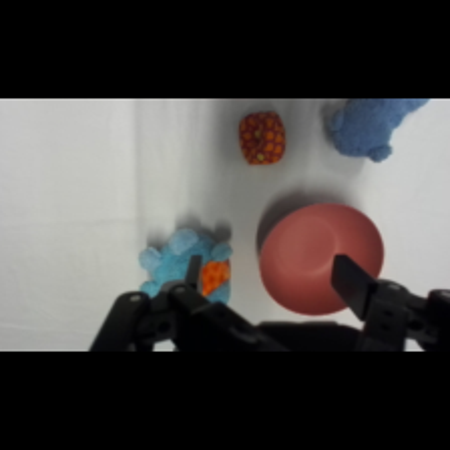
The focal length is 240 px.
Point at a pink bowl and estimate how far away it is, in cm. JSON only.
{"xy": [296, 264], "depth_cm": 41.4}
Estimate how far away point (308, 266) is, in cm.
41.5
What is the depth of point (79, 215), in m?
0.40
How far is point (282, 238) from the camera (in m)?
0.40
